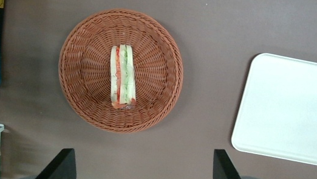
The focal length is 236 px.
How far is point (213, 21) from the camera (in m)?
0.569
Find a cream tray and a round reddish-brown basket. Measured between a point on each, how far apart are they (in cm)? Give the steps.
Cream tray: pixel (298, 110), depth ≈ 60.4 cm
Round reddish-brown basket: pixel (82, 104), depth ≈ 58.5 cm
Gap in the image plane ≈ 54.9 cm
Depth gap = 60.4 - 58.5 = 1.9 cm
Straight-line distance = sqrt(gap in the image plane^2 + depth gap^2) = sqrt(54.9^2 + 1.9^2) = 54.9 cm
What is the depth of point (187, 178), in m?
0.656
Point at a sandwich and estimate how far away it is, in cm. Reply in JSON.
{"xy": [121, 77], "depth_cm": 51.1}
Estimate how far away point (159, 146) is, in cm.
64.0
